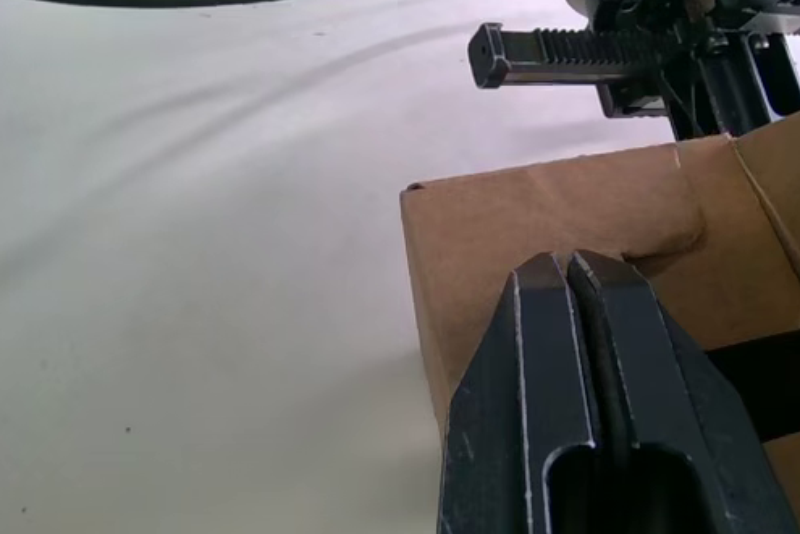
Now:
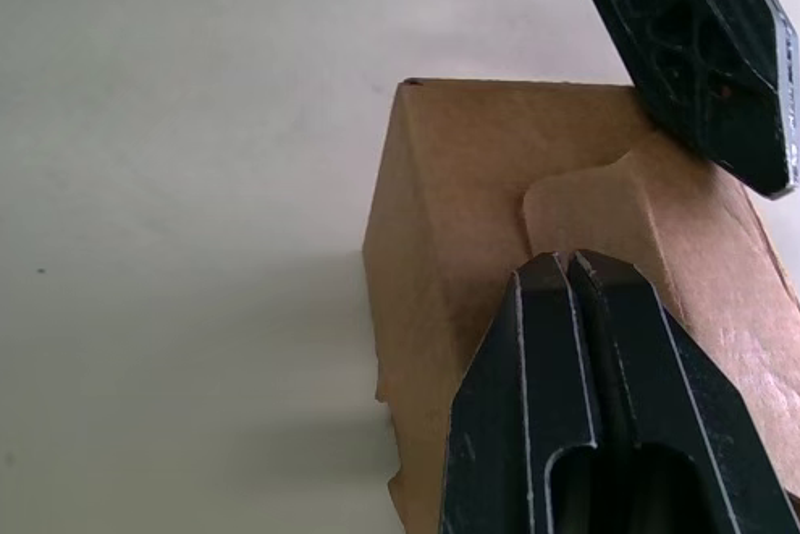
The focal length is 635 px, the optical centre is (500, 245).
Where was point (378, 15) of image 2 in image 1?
[407, 120]
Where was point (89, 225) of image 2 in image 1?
[163, 378]
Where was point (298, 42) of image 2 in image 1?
[334, 164]
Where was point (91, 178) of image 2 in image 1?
[161, 332]
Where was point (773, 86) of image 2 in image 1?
moved
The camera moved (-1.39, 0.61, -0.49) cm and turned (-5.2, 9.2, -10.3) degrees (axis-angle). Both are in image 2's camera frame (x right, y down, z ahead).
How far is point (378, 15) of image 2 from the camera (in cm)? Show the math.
Match in image 1: (407, 120)
Lens distortion: small
Without the rotation = (407, 120) rotated by (5.2, -9.2, 10.3) degrees = (327, 28)
Disparity in x = 327 - 378 = -51 px
Pixels from centre = 327 - 500 = -173 px
Depth = (focal length * move right - pixels from centre * move ahead) / disparity = (635 * (-1.39) - (-173) * (-0.49)) / (-51) = (-882.65 - 84.77) / (-51) = -967.42 / (-51) = 19.0 cm
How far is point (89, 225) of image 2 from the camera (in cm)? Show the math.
Match in image 1: (163, 378)
Lens distortion: small
Without the rotation = (163, 378) rotated by (5.2, -9.2, 10.3) degrees = (8, 252)
Disparity in x = 8 - 89 = -81 px
Pixels from centre = 8 - 500 = -492 px
Depth = (focal length * move right - pixels from centre * move ahead) / disparity = (635 * (-1.39) - (-492) * (-0.49)) / (-81) = (-882.65 - 241.08) / (-81) = -1123.73 / (-81) = 13.9 cm
